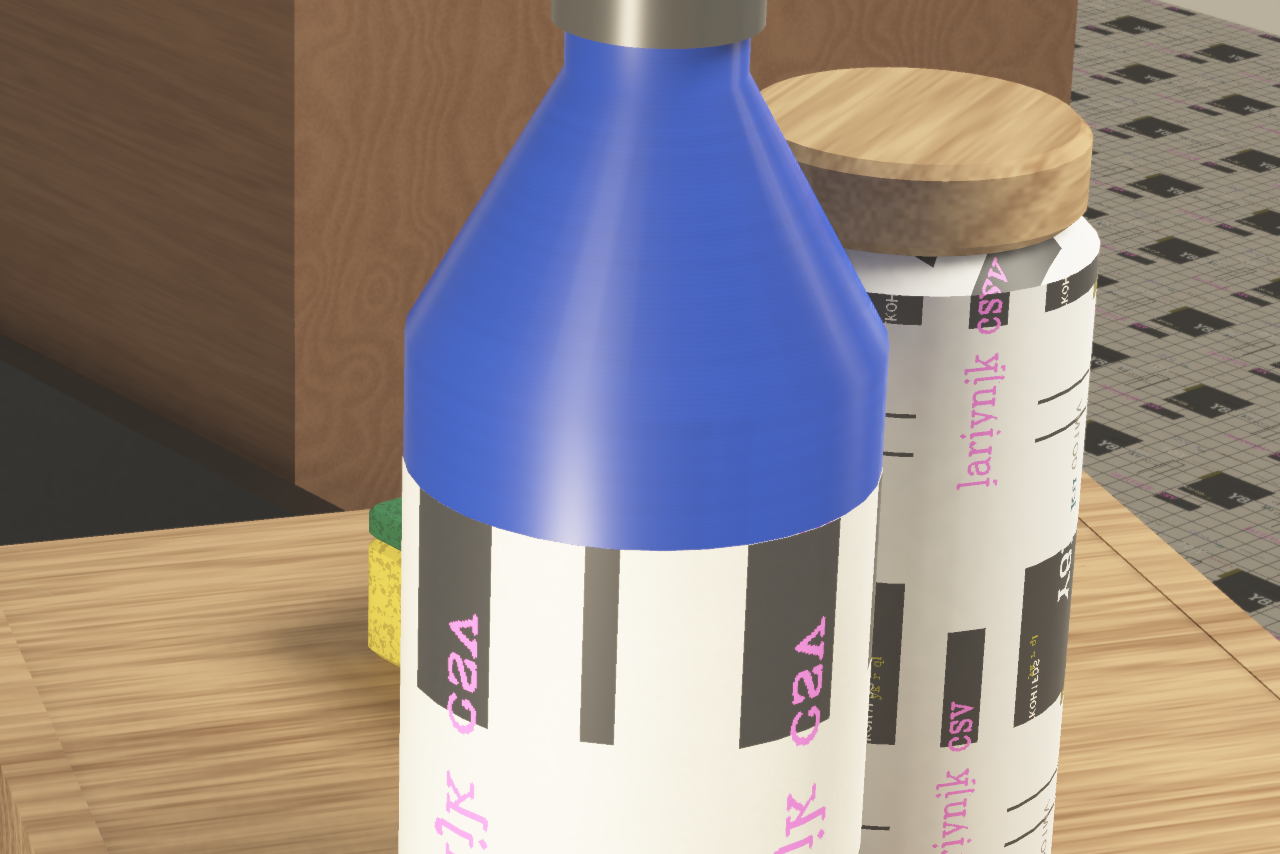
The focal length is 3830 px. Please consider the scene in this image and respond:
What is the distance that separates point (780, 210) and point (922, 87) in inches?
4.28

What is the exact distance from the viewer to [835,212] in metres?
0.597

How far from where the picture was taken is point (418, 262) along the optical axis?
5.708ft

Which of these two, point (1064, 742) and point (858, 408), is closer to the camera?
point (858, 408)

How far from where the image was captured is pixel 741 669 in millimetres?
535

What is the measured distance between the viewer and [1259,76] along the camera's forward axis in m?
6.118

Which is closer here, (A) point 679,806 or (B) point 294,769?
(A) point 679,806

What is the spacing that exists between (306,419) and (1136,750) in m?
1.020

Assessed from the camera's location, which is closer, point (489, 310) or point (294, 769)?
point (489, 310)

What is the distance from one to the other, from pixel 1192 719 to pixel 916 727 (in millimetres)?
140

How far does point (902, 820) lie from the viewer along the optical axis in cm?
63.0

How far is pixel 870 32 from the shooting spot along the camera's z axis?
1.893 m

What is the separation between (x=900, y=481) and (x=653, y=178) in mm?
103

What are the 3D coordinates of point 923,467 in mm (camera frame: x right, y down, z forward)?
(45, 6, 607)

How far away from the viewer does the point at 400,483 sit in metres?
1.773

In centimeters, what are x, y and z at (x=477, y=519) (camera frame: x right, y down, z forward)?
(-2.3, 1.3, 53.3)

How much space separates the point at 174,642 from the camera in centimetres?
76.6

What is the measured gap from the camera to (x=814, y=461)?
530 millimetres

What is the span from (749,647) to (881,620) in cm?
8.6

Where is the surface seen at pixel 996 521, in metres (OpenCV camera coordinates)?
(0.057, 0.015, 0.614)

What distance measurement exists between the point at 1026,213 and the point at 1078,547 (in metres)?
0.237
